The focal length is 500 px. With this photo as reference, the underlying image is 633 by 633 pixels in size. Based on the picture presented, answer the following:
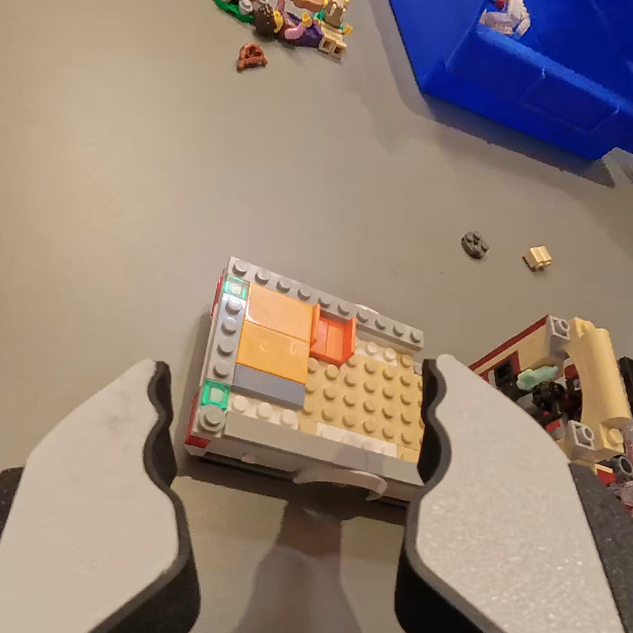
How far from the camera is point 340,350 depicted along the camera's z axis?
0.579 feet

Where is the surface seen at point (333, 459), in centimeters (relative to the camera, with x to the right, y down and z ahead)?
(0.5, 4.5, 14.9)

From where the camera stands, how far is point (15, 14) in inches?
8.83

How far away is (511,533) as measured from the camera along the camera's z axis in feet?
0.24

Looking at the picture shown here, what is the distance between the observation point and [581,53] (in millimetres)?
485

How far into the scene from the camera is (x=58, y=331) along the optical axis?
0.16m

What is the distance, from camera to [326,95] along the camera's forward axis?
30.7 cm

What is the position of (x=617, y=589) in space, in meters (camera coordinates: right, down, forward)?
(0.041, 0.038, 0.064)

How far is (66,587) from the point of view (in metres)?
0.06

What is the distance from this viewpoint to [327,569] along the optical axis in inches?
6.11

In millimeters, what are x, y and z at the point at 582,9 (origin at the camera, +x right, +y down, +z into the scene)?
(228, -257, 490)

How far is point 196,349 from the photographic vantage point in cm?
17.8
